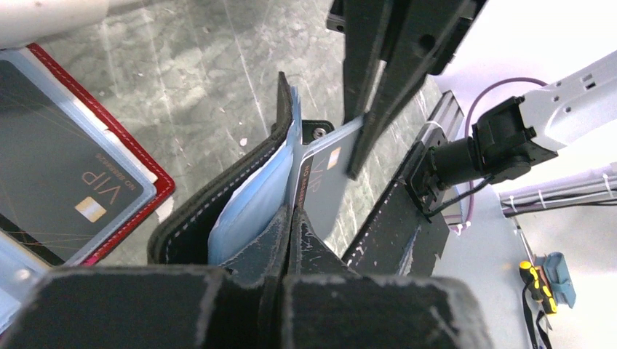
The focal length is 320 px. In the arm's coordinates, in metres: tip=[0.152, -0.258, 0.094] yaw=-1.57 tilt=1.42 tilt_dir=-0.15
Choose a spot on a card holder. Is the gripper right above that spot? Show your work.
Card holder: pixel (204, 200)
Where the gripper would land: (210, 244)
Error right in the image ≈ -0.053 m
Error up in the image ≈ -0.014 m (as if seen from straight overhead; perspective puts the point's pixel above the landing spot)
Image right, in the arm's axes = (cos(yaw), sin(yaw)) = (cos(-1.57), sin(-1.57)) = (0.001, -1.000)
Image up, in the arm's axes = (-sin(yaw), cos(yaw)) = (1.000, 0.001)
Move = error right × image right + error up × image up = -0.053 × (0.001, -1.000) + (-0.014) × (1.000, 0.001) = (-0.014, 0.053) m
Target = tip + move = (0.152, -0.258) + (-0.014, 0.053) = (0.138, -0.205) m
Length of the move = √((-0.014)² + 0.053²) = 0.055 m
Lined up (within 0.02 m)? 0.055 ≥ 0.02, so no
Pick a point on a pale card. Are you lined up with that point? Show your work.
Pale card: pixel (324, 185)
Where the gripper would land: (210, 244)
Error right in the image ≈ 0.015 m
Error up in the image ≈ 0.018 m
Image right, in the arm's axes = (cos(yaw), sin(yaw)) = (cos(-1.57), sin(-1.57)) = (0.001, -1.000)
Image up, in the arm's axes = (-sin(yaw), cos(yaw)) = (1.000, 0.001)
Move = error right × image right + error up × image up = 0.015 × (0.001, -1.000) + 0.018 × (1.000, 0.001) = (0.018, -0.015) m
Target = tip + move = (0.152, -0.258) + (0.018, -0.015) = (0.170, -0.273) m
Length of the move = √(0.018² + (-0.015)²) = 0.023 m
Lined up (within 0.02 m)? 0.023 ≥ 0.02, so no
